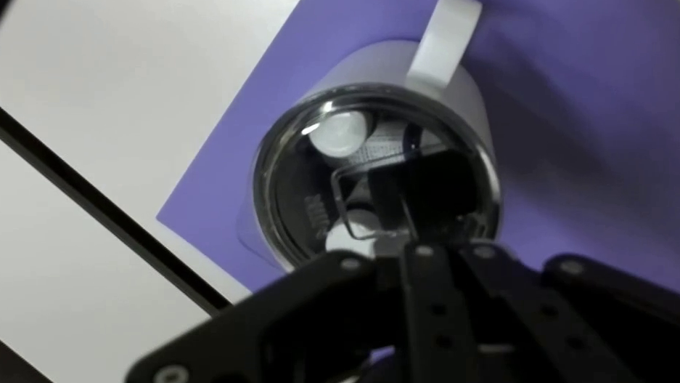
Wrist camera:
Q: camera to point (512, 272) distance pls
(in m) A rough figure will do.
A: 0.12 metres
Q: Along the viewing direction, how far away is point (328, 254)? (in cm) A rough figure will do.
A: 12 centimetres
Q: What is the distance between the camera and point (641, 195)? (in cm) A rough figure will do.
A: 26 centimetres
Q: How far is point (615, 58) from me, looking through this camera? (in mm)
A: 236 millimetres
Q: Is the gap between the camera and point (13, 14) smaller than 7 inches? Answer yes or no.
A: No
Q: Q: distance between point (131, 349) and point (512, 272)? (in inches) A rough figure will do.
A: 13 inches
